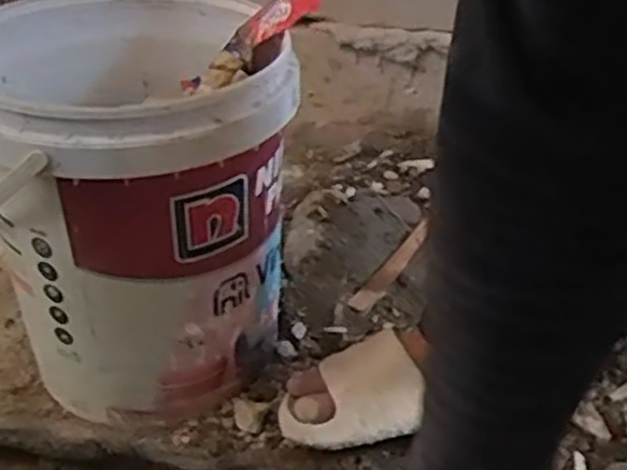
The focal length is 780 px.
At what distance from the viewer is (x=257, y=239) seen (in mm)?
735

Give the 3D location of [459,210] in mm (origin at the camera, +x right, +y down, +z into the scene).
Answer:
(58, -10, 310)

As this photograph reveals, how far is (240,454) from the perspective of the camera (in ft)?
2.546

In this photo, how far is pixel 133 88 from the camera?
834 mm

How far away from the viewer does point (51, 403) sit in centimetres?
81.6

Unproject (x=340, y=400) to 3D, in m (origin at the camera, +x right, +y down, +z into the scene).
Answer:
(0.026, 0.158, 0.746)

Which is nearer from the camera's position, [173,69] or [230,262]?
[230,262]

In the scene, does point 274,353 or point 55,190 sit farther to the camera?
point 274,353

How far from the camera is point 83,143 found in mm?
581

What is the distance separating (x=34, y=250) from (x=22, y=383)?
0.747 feet

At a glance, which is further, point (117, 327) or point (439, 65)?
point (439, 65)

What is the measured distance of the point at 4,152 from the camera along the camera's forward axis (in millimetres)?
604

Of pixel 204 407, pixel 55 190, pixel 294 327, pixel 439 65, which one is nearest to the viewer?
pixel 55 190

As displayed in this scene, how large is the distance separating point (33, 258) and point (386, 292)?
0.413 m

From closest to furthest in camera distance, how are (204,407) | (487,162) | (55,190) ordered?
(487,162) → (55,190) → (204,407)

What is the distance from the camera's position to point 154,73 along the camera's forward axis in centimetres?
84.3

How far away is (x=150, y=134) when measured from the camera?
58.8cm

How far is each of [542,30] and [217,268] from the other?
1.489 ft

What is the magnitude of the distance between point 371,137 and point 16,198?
0.643m

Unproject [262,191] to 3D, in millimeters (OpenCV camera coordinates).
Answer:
(-46, -39, 714)

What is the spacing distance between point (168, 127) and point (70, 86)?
0.878 feet

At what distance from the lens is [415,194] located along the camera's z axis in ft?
3.635

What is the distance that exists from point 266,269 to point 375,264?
237 millimetres
